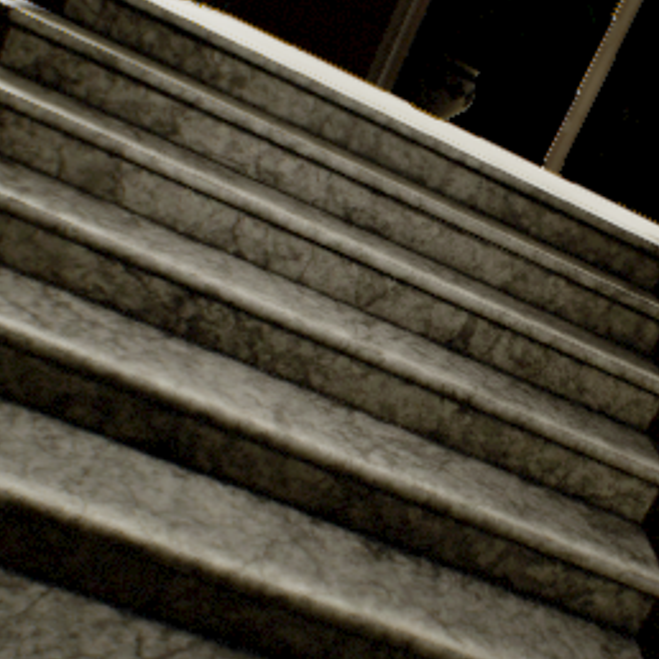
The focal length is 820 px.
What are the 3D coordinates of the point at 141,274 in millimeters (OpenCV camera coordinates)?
(-445, -143, 2234)

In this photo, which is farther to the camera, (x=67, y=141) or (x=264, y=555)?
(x=67, y=141)

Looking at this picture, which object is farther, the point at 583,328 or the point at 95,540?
the point at 583,328

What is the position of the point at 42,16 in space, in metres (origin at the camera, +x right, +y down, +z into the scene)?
(-0.83, -0.96, 2.73)

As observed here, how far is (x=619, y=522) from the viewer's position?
219 centimetres

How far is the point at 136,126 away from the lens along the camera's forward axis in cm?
270

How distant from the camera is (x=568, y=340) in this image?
2.40 metres

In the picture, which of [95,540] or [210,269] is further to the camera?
[210,269]

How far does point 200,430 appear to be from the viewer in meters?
2.01

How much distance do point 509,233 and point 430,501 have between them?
1127 millimetres

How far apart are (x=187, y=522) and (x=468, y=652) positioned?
653 mm

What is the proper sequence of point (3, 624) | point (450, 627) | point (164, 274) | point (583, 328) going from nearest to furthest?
point (3, 624) < point (450, 627) < point (164, 274) < point (583, 328)

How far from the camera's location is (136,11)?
2.91 metres

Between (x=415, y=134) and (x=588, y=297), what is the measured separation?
835 millimetres

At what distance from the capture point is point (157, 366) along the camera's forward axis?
205 centimetres

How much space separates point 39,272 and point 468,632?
4.52ft

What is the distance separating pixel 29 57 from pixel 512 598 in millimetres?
2113

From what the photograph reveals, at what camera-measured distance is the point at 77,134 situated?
2422 millimetres

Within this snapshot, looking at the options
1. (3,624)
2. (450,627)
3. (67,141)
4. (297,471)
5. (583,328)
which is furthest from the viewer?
(583,328)

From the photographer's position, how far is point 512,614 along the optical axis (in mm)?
1926

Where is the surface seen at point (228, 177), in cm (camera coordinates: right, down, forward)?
(-27, -46, 256)

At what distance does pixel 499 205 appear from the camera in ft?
9.52

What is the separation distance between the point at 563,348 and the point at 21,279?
145 cm
